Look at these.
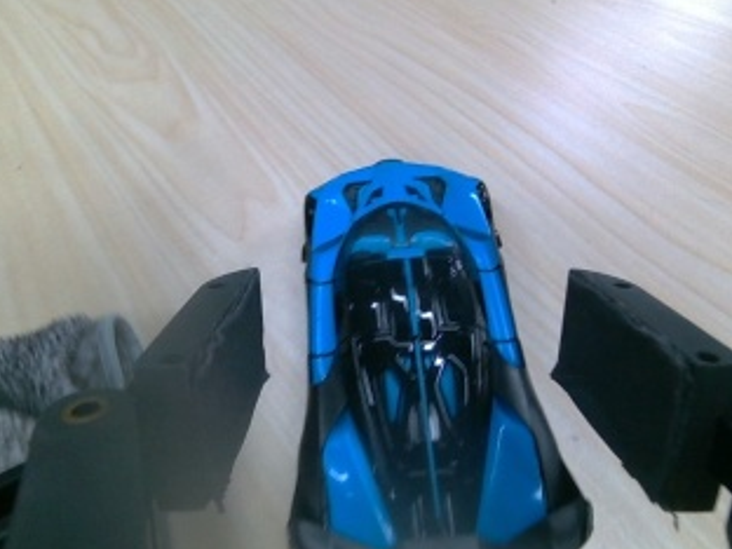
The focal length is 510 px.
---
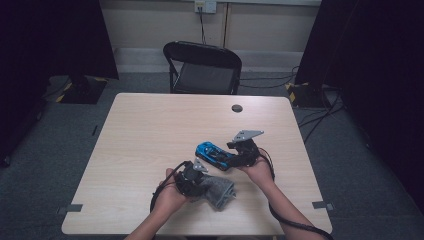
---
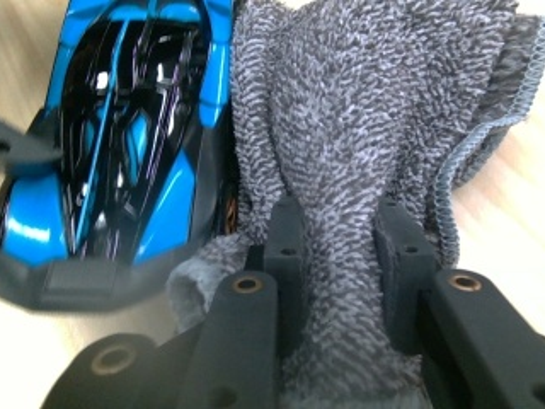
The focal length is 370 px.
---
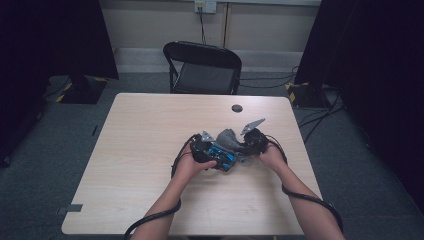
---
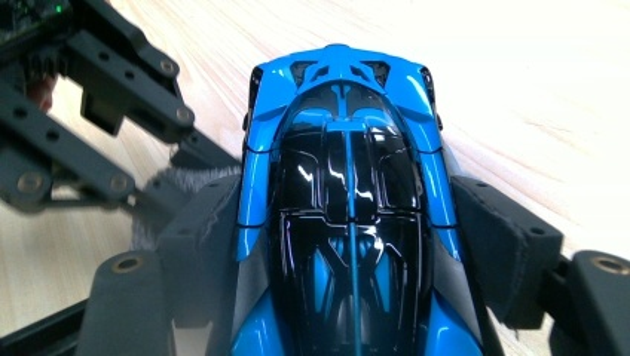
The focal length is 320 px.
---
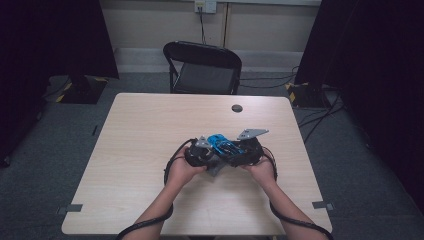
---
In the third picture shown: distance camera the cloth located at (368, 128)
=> ~8.0 cm
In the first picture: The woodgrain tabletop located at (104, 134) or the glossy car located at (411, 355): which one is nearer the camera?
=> The glossy car
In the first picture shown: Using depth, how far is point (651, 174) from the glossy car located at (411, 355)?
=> ~14.5 cm
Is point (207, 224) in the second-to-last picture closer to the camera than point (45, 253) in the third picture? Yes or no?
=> Yes
